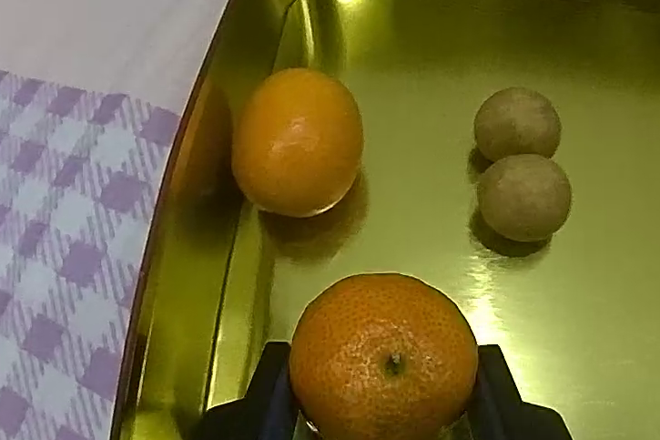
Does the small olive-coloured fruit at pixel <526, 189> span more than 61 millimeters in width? No
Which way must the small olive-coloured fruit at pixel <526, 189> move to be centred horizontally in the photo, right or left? left
